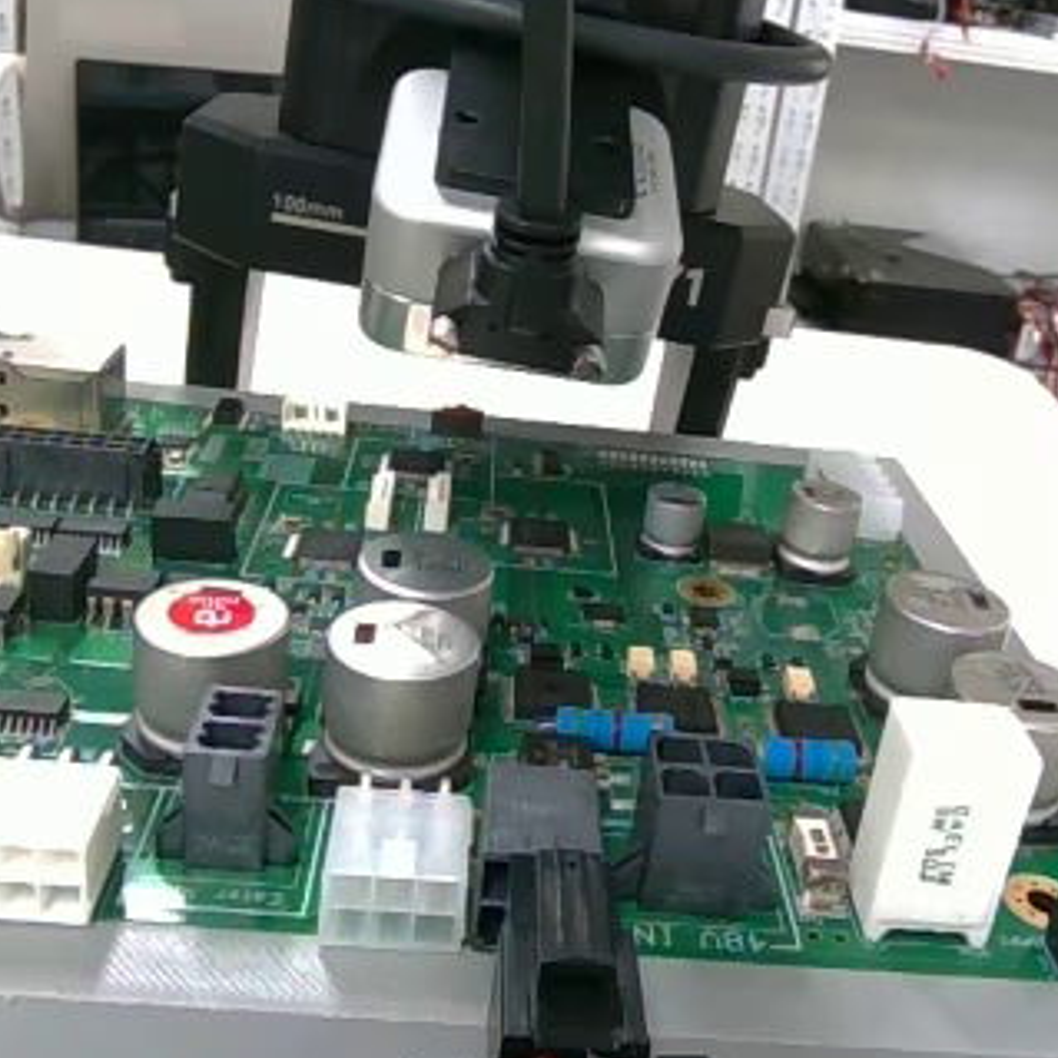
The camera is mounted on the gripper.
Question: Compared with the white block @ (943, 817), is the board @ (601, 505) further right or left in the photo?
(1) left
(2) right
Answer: (1) left

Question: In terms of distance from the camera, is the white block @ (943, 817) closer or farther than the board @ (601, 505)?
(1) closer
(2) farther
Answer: (1) closer

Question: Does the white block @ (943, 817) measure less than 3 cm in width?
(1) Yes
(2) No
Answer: (1) Yes

